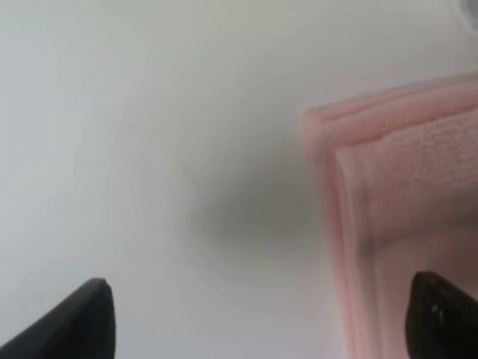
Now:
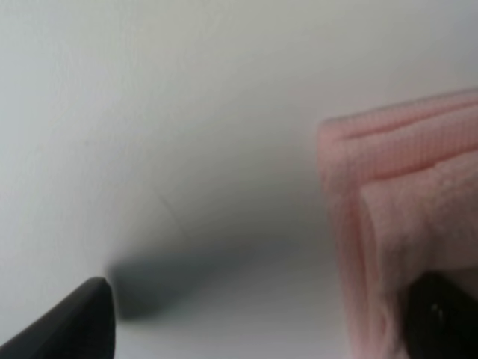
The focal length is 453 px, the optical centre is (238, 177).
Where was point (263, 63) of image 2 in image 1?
[262, 68]
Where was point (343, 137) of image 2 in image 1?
[321, 120]
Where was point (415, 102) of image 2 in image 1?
[372, 93]
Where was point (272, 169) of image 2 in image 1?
[271, 146]
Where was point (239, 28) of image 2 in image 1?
[245, 43]
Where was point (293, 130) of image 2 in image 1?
[286, 116]
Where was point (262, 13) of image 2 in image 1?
[261, 32]
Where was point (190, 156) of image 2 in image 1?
[210, 138]
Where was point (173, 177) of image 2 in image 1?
[197, 154]
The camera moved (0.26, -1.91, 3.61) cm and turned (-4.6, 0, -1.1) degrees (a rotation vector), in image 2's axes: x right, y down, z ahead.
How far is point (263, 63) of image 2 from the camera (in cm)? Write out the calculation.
Match in image 1: (262, 68)
Lens distortion: small
Without the rotation = (262, 68) rotated by (4.6, 0, 1.1) degrees = (265, 29)
Parallax in y = 29 − 63 = -34 px
Pixels from centre = 29 − 177 = -148 px
Depth = (focal length × move down − pixels from centre × move ahead) ÷ parallax = (453 × (-1.91) − (-148) × 3.61) ÷ (-34) = (-865.23 − (-534.28)) ÷ (-34) = -330.95 ÷ (-34) = 9.7 cm
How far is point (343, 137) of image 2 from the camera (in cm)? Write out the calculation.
Match in image 1: (321, 120)
Lens distortion: small
Without the rotation = (321, 120) rotated by (4.6, 0, 1.1) degrees = (324, 84)
Parallax in y = 84 − 137 = -53 px
Pixels from centre = 84 − 177 = -93 px
Depth = (focal length × move down − pixels from centre × move ahead) ÷ parallax = (453 × (-1.91) − (-93) × 3.61) ÷ (-53) = (-865.23 − (-335.73)) ÷ (-53) = -529.5 ÷ (-53) = 10.0 cm
